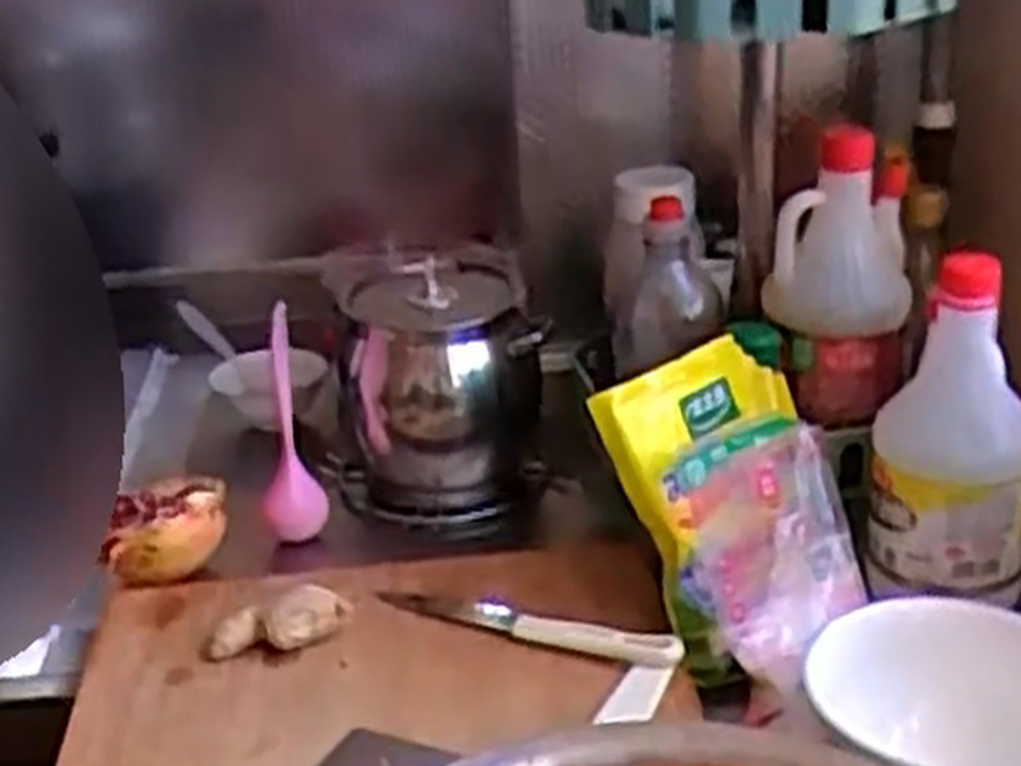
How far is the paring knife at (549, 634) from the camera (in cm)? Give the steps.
Edge pixels: (380, 598), (684, 656)
True size parallel to the image plane ≈ 18.2 cm
Size in the image = sqrt((684 - 380)^2 + (656 - 598)^2) = 309 px
Focal length ≈ 1390 px
Distance from the camera = focal length * true size / size in the image = 1390 * 18.2 / 309 = 81.9 cm
